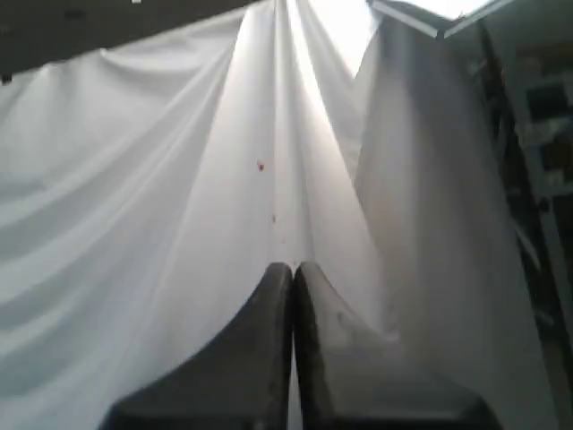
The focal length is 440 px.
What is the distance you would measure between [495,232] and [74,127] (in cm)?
80.8

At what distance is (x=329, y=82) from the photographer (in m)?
0.814

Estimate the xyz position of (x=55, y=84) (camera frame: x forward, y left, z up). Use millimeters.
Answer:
(856, 443, 216)

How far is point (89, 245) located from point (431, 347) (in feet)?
2.153

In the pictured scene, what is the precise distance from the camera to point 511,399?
78.3 centimetres

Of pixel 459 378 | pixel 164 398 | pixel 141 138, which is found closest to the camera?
pixel 164 398

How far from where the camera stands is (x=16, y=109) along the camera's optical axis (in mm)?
850

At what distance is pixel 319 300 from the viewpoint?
92 millimetres

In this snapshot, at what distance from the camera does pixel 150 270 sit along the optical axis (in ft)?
2.766

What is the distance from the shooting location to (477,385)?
2.581 feet

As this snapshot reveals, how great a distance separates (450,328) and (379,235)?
205 millimetres

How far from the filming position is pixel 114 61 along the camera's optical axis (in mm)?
856

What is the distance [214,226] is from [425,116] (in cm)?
45.0

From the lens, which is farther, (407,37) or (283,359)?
(407,37)

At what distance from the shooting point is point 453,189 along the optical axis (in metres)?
0.813

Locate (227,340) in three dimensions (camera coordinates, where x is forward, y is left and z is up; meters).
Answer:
(0.076, 0.010, -0.025)

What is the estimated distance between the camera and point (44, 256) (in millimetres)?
848

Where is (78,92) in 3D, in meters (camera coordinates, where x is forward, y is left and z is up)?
(0.856, 0.398, 0.200)

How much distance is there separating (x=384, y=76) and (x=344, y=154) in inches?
6.69

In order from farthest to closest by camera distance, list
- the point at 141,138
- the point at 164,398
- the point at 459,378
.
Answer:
1. the point at 141,138
2. the point at 459,378
3. the point at 164,398

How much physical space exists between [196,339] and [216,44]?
0.567 m

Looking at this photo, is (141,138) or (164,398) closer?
(164,398)
